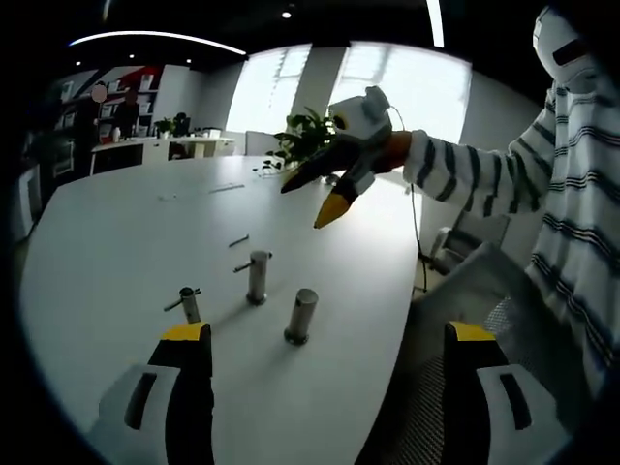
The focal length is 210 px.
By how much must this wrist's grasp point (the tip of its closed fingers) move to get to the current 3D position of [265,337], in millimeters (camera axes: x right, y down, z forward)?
(-64, 47, 76)

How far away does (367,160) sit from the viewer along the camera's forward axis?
0.25 metres

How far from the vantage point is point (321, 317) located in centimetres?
23.9

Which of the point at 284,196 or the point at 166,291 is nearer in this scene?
the point at 166,291

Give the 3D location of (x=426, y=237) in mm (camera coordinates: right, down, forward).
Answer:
(1269, 13, 2318)

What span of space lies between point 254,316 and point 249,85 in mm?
4426

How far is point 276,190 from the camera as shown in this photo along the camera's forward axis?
681mm

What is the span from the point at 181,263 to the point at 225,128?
4487 millimetres

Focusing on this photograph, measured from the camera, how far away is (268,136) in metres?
1.75

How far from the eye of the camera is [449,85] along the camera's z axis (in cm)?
163.6

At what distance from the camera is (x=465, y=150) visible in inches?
9.65

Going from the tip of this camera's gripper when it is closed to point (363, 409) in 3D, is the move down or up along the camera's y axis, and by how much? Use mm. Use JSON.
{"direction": "down", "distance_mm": 102}

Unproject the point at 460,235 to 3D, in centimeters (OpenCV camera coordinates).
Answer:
(106.1, -0.7, 134.4)

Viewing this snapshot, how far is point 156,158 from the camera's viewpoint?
6.315 feet

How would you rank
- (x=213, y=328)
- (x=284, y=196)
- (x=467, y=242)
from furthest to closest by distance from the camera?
1. (x=467, y=242)
2. (x=284, y=196)
3. (x=213, y=328)

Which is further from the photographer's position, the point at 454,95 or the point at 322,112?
the point at 322,112

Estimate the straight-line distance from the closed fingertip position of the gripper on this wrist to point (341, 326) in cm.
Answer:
12.8

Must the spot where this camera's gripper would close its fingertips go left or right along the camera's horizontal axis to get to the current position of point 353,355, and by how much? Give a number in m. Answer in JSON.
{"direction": "right", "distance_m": 0.028}

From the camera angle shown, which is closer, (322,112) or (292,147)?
(292,147)

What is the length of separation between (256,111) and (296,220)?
369.5 centimetres

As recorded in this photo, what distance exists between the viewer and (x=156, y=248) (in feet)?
0.82

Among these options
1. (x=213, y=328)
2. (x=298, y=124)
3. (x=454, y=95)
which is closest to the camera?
(x=213, y=328)

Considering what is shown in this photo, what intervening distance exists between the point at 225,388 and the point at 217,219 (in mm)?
341

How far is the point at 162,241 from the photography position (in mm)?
268

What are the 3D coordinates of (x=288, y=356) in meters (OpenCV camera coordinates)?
(-0.036, 0.120, 0.178)

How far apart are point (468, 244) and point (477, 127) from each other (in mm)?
1518

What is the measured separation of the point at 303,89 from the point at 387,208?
2.76 metres
